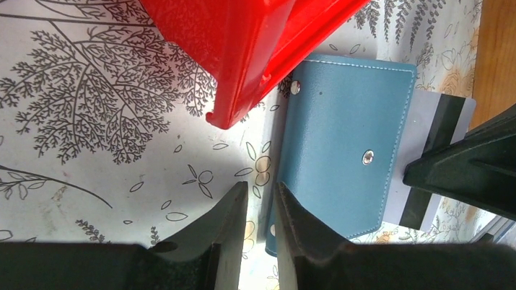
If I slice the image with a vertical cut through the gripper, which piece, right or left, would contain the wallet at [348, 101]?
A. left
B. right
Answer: B
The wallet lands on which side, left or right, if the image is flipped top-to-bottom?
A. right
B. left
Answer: A
